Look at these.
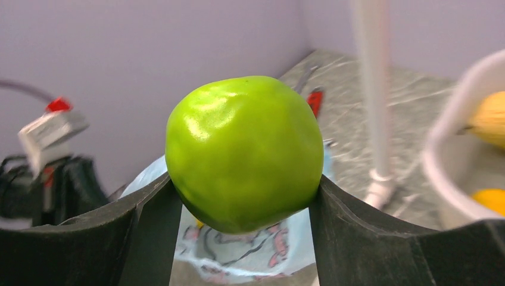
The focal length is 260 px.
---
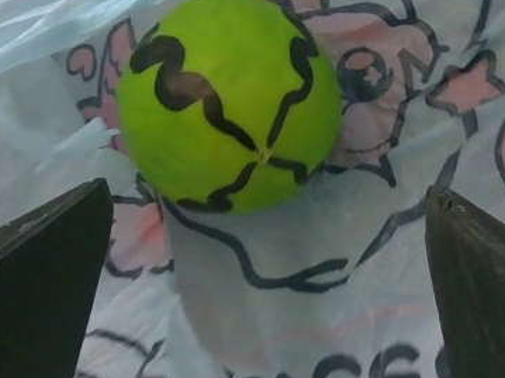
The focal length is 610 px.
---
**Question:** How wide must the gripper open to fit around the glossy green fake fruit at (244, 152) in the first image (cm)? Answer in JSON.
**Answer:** {"answer_cm": 6.9}

